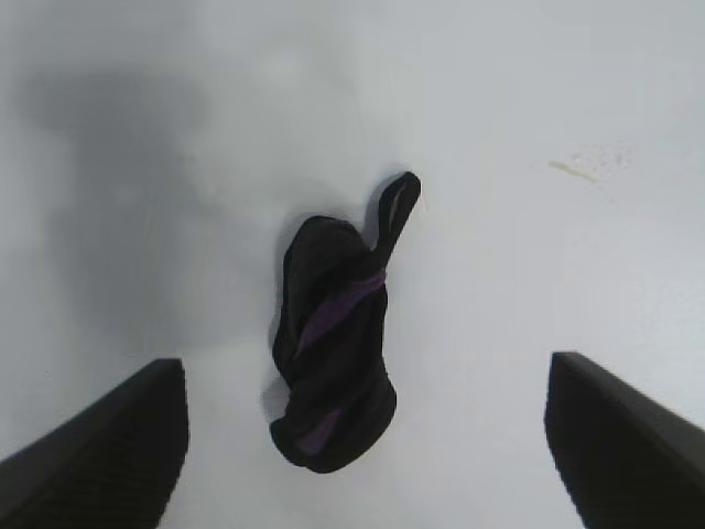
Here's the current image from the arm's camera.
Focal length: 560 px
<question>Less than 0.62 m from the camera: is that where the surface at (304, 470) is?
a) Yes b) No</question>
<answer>a</answer>
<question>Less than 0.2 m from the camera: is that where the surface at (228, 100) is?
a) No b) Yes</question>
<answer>a</answer>
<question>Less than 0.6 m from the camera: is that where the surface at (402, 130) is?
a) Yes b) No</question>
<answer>a</answer>
